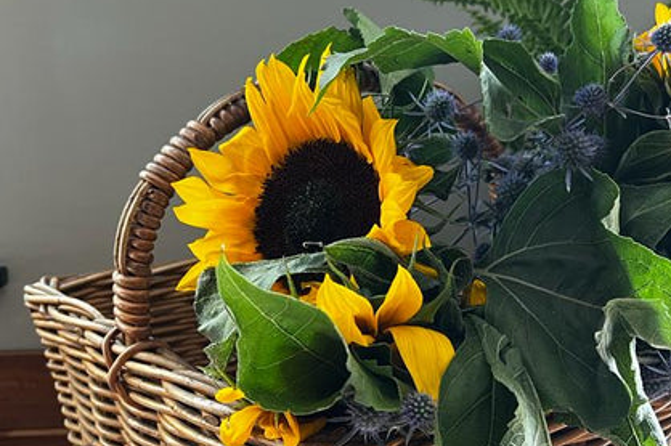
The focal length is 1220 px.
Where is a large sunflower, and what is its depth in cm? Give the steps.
Pixel: (300, 175)
Edge pixels: (175, 210), (426, 166)
Apparent span = √((426 − 175)² + (210 − 166)²) = 255 px
Physical span ≈ 15.4 cm
Depth = focal length × physical span ÷ apparent span = 1220 × 15.4 ÷ 255 = 73.7 cm
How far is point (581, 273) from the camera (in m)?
0.68
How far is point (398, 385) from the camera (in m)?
0.65
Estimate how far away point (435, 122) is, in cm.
76.0
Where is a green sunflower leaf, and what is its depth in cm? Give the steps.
Pixel: (283, 347)
Edge pixels: (219, 263), (326, 406)
Apparent span = √((326 − 219)² + (406 − 263)²) = 179 px
Physical span ≈ 9.2 cm
Depth = focal length × physical span ÷ apparent span = 1220 × 9.2 ÷ 179 = 62.7 cm
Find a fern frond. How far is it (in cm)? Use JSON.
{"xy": [514, 7], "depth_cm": 102.9}
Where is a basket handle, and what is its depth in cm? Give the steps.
Pixel: (154, 212)
Edge pixels: (116, 334), (241, 90)
Apparent span = √((241 − 116)² + (334 − 90)²) = 274 px
Physical span ≈ 17.9 cm
Depth = focal length × physical span ÷ apparent span = 1220 × 17.9 ÷ 274 = 79.7 cm
